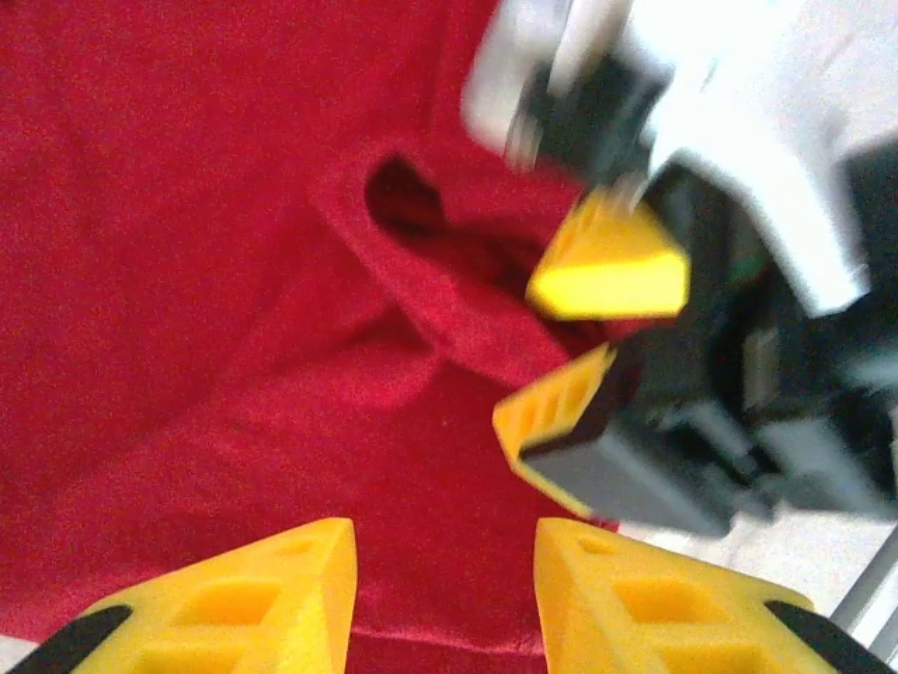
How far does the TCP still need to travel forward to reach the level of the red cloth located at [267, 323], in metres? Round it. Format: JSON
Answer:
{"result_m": 0.16}
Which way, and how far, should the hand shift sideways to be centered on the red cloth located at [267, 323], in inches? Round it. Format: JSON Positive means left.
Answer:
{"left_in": 3}
